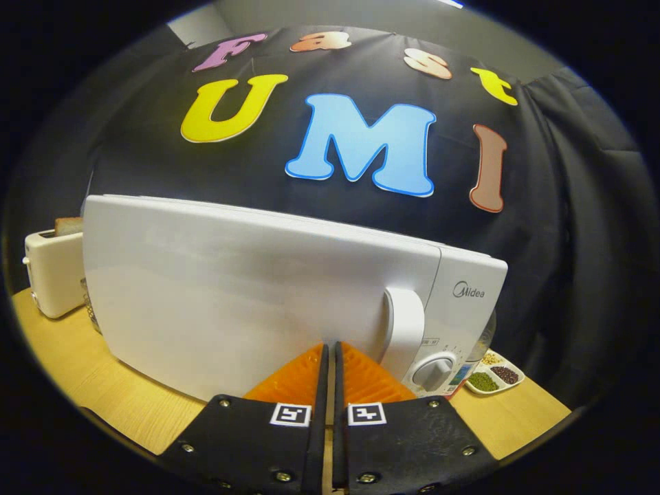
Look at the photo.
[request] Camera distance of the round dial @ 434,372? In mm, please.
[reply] 134mm
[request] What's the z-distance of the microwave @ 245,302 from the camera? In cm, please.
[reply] 12.4cm
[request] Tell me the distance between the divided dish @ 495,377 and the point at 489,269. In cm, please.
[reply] 32.0cm
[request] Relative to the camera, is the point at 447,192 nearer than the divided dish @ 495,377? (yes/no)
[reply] no
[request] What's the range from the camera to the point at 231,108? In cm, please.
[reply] 45.1cm
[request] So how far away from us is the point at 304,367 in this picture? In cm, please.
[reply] 10.3cm
